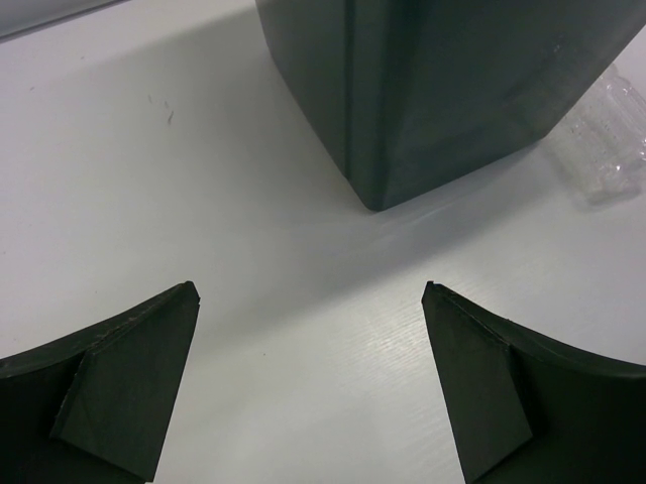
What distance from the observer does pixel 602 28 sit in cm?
24.2

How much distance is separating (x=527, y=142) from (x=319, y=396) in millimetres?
294

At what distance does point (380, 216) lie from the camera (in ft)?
1.18

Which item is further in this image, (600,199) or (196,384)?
(600,199)

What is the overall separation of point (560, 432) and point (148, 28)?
0.56 metres

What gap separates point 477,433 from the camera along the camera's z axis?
0.10m

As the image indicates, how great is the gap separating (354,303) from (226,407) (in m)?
0.13

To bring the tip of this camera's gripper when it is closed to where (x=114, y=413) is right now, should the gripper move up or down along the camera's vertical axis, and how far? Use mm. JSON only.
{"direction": "down", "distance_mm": 21}

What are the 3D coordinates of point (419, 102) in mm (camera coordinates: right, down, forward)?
(53, -80, 224)

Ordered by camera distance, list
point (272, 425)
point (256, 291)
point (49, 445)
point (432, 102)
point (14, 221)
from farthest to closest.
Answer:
point (14, 221) > point (256, 291) > point (272, 425) > point (432, 102) > point (49, 445)

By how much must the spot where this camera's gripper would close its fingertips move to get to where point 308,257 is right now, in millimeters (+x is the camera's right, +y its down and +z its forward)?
(-9, -5, 197)

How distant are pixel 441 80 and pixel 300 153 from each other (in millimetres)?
198

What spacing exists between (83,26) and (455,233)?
0.50 metres

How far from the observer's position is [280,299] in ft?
1.09

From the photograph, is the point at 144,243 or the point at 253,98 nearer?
the point at 144,243

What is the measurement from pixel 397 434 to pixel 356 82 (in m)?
0.25

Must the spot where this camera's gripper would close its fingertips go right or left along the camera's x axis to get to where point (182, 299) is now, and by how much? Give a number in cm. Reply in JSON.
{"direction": "left", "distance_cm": 4.2}

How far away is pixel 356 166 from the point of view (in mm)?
322

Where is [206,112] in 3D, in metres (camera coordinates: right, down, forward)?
(-0.127, -0.137, 0.416)

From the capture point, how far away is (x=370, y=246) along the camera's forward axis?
348 mm

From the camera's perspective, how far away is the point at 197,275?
0.34 metres

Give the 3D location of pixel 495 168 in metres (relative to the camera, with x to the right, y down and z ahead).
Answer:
(0.161, -0.070, 0.376)

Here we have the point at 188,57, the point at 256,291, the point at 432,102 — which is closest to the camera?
the point at 432,102

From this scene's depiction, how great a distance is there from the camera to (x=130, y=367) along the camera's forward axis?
98mm

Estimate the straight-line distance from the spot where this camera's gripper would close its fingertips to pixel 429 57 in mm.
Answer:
130

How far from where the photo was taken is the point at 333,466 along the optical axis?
11.14 inches

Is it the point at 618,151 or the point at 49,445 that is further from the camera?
the point at 618,151
